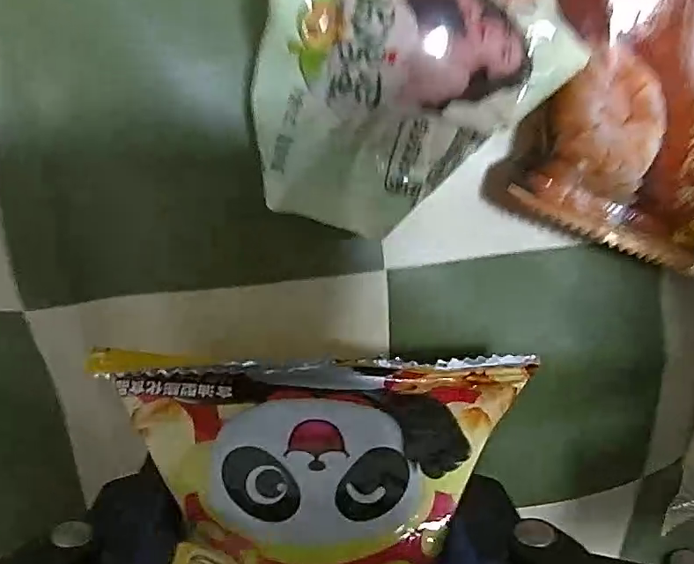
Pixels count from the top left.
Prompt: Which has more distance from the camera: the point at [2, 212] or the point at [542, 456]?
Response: the point at [542, 456]

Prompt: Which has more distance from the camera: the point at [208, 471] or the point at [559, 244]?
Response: the point at [559, 244]

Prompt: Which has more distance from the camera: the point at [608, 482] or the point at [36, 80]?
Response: the point at [608, 482]

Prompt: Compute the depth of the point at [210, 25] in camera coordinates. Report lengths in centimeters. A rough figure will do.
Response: around 11 cm

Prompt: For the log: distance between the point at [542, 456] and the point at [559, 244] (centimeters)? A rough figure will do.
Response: around 6 cm

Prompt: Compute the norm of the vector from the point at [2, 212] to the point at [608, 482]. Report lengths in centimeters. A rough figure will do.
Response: around 19 cm

